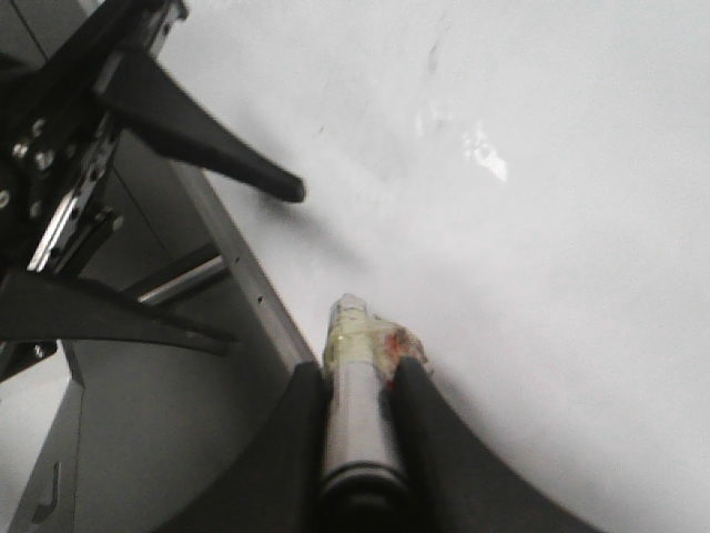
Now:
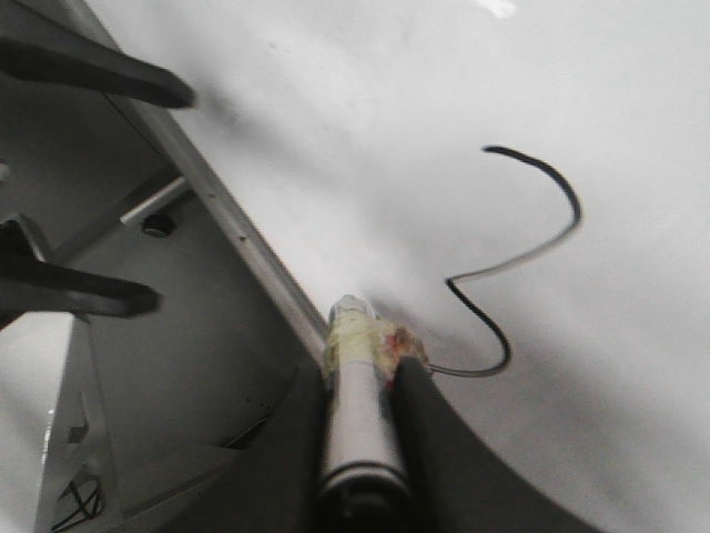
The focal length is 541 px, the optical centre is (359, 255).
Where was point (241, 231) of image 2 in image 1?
[259, 292]
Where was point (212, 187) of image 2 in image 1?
[239, 252]
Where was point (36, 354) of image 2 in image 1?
[23, 416]
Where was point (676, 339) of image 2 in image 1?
[663, 381]
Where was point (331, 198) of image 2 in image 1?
[351, 260]
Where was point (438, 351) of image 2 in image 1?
hidden
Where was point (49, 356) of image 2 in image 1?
[36, 419]
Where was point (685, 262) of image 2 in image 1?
[668, 309]
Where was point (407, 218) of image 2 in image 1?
[421, 276]
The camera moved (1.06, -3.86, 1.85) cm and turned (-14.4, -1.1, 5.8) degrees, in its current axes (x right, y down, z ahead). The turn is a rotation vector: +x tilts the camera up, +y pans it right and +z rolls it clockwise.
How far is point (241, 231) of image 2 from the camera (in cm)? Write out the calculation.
In image 1: (259, 292)
Lens distortion: small
Corrected for the turn = (259, 292) rotated by (14.4, 1.1, -5.8) degrees = (266, 165)
Shift in y = 165 − 231 = -66 px
Pixels from centre = 165 − 255 = -90 px
Depth = (focal length × move down − pixels from centre × move ahead) / shift = (541 × (-3.86) − (-90) × 1.85) / (-66) = (-2088.26 − (-166.5)) / (-66) = -1921.76 / (-66) = 29.1 cm
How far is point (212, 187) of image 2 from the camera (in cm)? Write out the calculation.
In image 1: (239, 252)
Lens distortion: small
Corrected for the turn = (239, 252) rotated by (14.4, 1.1, -5.8) degrees = (240, 126)
Shift in y = 126 − 187 = -61 px
Pixels from centre = 126 − 255 = -129 px
Depth = (focal length × move down − pixels from centre × move ahead) / shift = (541 × (-3.86) − (-129) × 1.85) / (-61) = (-2088.26 − (-238.65)) / (-61) = -1849.61 / (-61) = 30.3 cm
